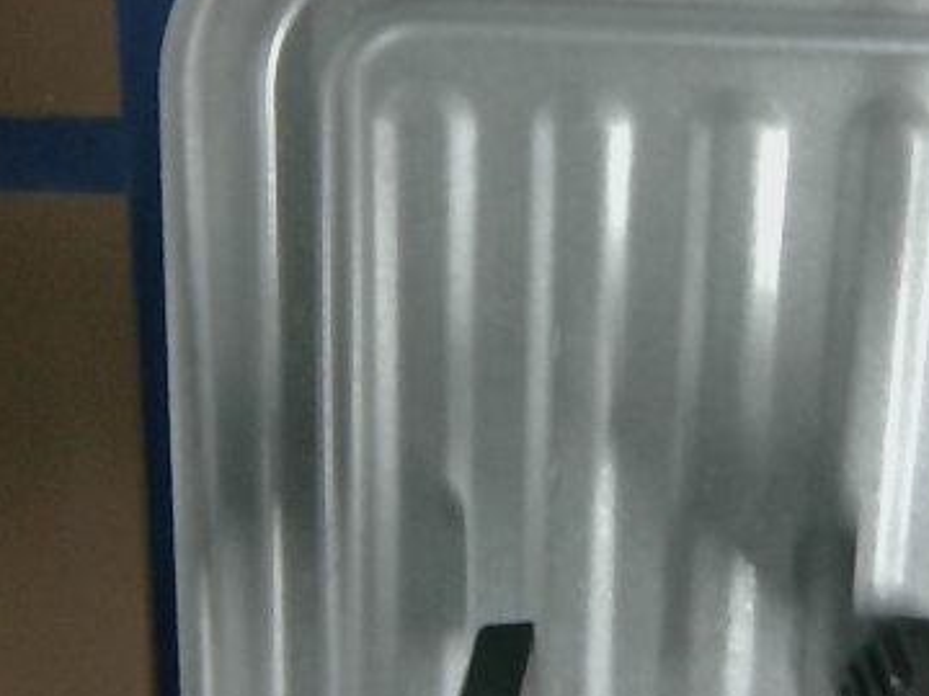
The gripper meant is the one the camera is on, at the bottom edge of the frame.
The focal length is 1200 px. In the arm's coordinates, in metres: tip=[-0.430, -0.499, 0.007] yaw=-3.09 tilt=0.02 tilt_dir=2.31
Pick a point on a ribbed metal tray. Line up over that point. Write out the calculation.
Ribbed metal tray: at (698, 264)
Going straight down, the gripper lands at: (717, 641)
Gap right in the picture ~ -0.002 m
Gap up in the picture ~ 0.056 m
Picture right, in the arm's axes = (cos(yaw), sin(yaw)) = (cos(-3.09), sin(-3.09)) = (-0.999, -0.052)
Picture up, in the arm's axes = (-sin(yaw), cos(yaw)) = (0.052, -0.999)
Move = gap right * picture right + gap up * picture up = -0.002 * (-0.999, -0.052) + 0.056 * (0.052, -0.999) = (0.005, -0.056) m
Goal = tip + move = (-0.430, -0.499) + (0.005, -0.056) = (-0.425, -0.555) m
Distance to move = sqrt(0.005**2 + (-0.056)**2) = 0.056 m
Lined up to begin with (within 0.02 m)? 0.056 >= 0.02, so no
